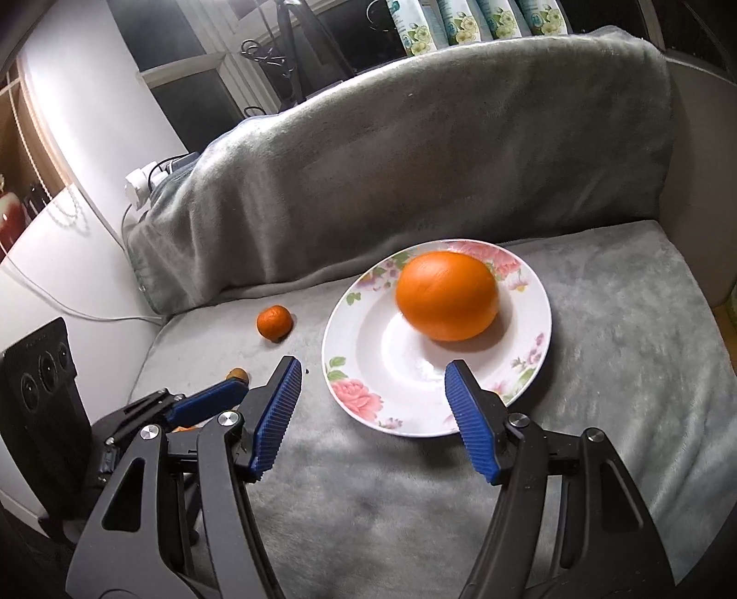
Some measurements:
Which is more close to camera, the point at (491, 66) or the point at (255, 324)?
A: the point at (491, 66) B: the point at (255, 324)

A

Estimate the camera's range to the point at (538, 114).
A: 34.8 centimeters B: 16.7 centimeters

B

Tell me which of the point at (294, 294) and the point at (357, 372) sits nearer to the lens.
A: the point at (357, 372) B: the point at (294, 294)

A

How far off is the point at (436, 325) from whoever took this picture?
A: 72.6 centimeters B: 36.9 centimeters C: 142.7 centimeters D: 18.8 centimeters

D

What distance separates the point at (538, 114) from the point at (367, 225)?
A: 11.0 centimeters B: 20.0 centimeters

B

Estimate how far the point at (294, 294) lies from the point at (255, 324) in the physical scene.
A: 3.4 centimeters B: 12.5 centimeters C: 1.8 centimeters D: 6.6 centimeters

D

